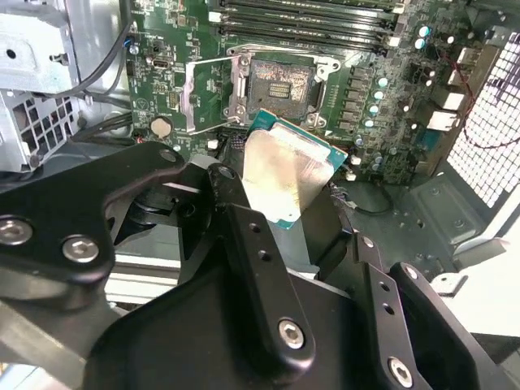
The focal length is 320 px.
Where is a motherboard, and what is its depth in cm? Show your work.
Position in the image: (358, 72)
Edge pixels: (130, 92), (465, 92)
Size in pixels = 465 - 130 = 335 px
Real size: about 30.5 cm
Distance from the camera = focal length * real size / size in pixels = 320 * 30.5 / 335 = 29.1 cm
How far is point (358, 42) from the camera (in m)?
0.28
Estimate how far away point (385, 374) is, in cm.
6.3
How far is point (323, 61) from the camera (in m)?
0.29
